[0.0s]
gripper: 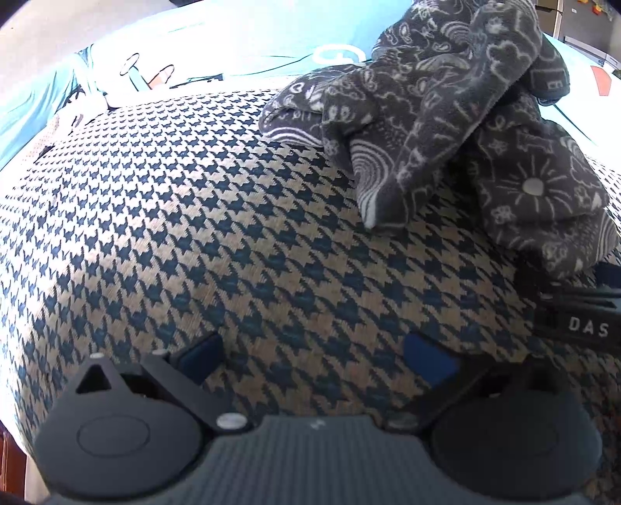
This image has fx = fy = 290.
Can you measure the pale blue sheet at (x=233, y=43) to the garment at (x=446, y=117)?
42.4 centimeters

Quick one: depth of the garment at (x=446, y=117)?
12.1 centimeters

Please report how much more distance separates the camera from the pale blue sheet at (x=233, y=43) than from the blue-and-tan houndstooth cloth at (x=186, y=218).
14.0 centimeters

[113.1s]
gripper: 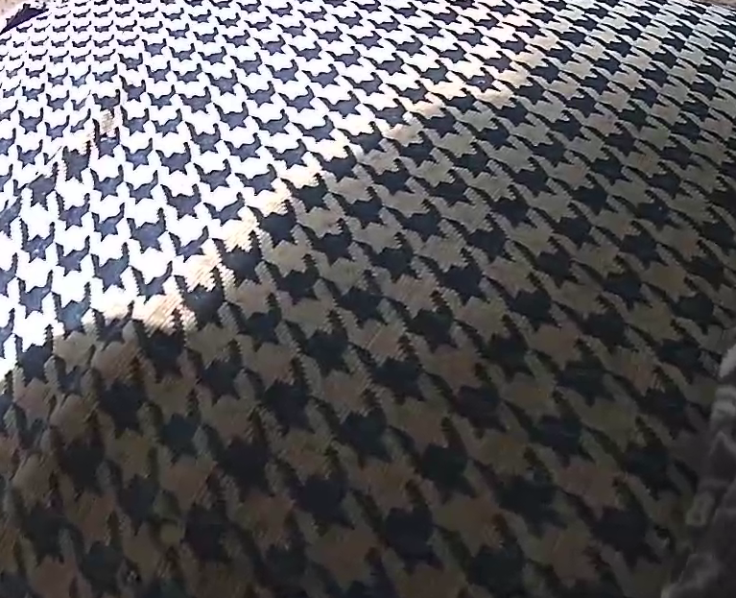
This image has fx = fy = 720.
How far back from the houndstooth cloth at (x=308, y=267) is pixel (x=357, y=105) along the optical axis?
8.0 centimeters

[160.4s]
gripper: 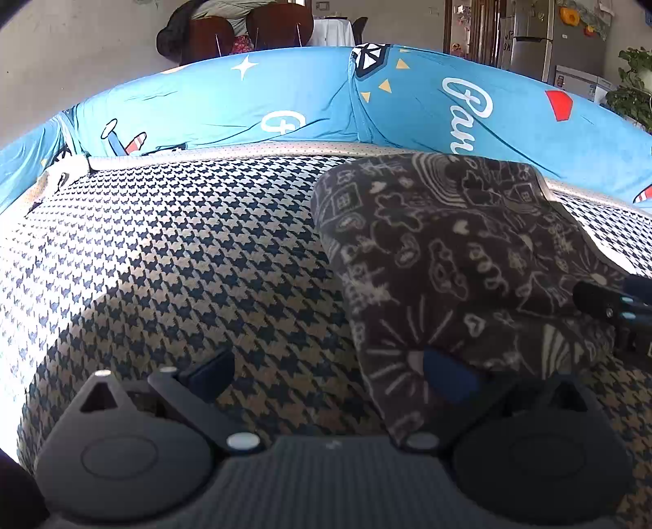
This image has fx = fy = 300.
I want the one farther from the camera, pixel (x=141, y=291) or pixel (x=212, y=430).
pixel (x=141, y=291)

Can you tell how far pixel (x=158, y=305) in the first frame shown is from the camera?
16.5 centimeters

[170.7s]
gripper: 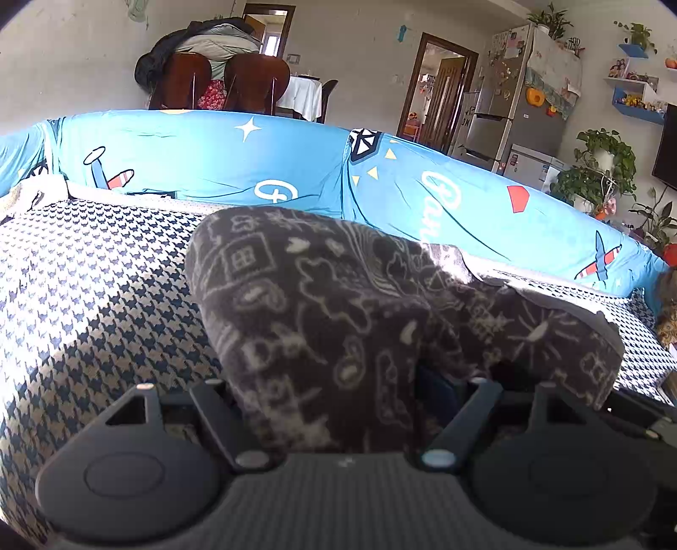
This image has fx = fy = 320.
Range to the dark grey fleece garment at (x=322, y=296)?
11.4 centimeters

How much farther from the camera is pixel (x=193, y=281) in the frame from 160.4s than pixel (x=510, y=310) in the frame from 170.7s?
9.0 centimeters

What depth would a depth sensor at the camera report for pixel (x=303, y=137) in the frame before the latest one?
43.6 centimeters

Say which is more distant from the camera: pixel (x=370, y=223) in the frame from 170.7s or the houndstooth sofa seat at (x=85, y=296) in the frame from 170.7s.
pixel (x=370, y=223) in the frame from 170.7s

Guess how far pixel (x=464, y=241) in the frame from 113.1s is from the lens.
24.6 centimeters

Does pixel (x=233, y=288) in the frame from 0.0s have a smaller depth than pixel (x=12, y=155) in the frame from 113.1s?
yes

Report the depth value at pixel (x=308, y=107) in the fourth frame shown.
173.3 centimeters

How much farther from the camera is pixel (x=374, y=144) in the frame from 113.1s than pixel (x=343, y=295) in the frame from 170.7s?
18.1 centimeters

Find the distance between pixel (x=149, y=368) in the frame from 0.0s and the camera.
7.7 centimeters

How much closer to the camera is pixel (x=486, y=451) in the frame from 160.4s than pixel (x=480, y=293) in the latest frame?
12.1 centimeters

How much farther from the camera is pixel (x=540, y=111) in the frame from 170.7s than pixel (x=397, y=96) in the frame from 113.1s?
147.7 centimeters

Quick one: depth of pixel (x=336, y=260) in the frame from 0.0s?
18.1 centimeters

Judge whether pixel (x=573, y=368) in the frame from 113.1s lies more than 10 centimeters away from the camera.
yes

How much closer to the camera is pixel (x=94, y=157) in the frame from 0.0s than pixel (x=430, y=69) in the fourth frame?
334.3 centimeters

